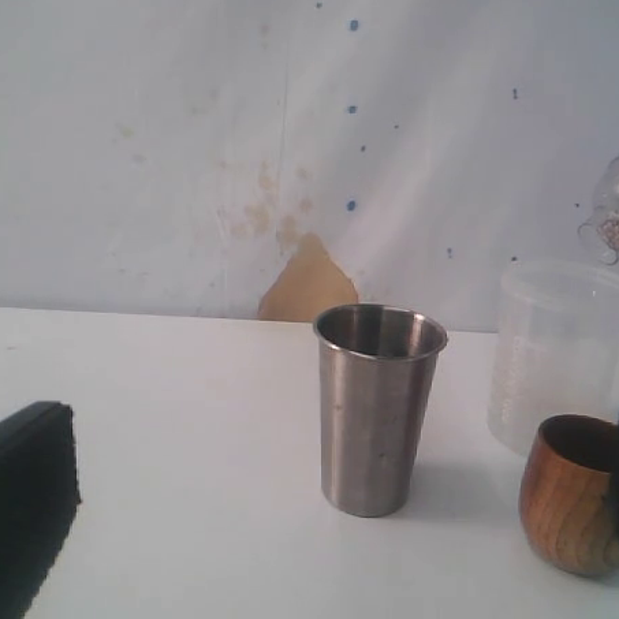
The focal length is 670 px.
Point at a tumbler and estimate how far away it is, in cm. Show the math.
Pixel: (377, 416)
Edge pixels: (336, 506), (387, 306)
Size in pixels = √((387 - 336)² + (506 - 306)²) = 206 px
True size ≈ 14.0 cm
Depth = focal length · true size / size in pixels = 670 · 14.0 / 206 = 45.5 cm
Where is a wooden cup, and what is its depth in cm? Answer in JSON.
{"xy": [569, 498], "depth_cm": 38.9}
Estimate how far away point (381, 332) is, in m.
0.482
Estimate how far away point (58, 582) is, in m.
0.378
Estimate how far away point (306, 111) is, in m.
0.692
